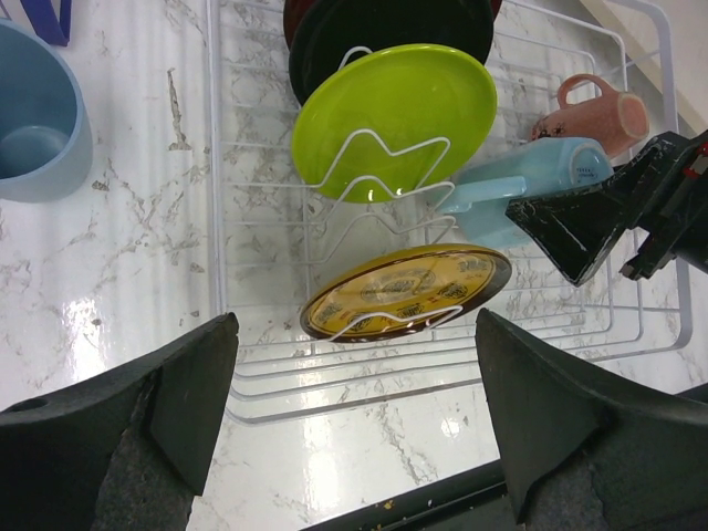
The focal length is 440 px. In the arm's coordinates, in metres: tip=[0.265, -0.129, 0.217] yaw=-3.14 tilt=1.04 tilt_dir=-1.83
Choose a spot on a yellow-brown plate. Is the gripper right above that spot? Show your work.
Yellow-brown plate: pixel (404, 290)
Going straight down, the gripper lands at: (250, 316)
Offset right in the picture ≈ 0.100 m
Offset up in the picture ≈ 0.020 m
Picture right, in the arm's axes = (cos(yaw), sin(yaw)) = (cos(-3.14), sin(-3.14)) = (-1.000, -0.002)
Picture up, in the arm's axes = (-sin(yaw), cos(yaw)) = (0.002, -1.000)
Move = offset right × picture right + offset up × picture up = 0.100 × (-1.000, -0.002) + 0.020 × (0.002, -1.000) = (-0.100, -0.020) m
Goal = tip + move = (0.265, -0.129) + (-0.100, -0.020) = (0.165, -0.149) m
Distance to move = √((-0.100)² + (-0.020)²) = 0.102 m
Lined up (within 0.02 m)? 0.102 ≥ 0.02, so no
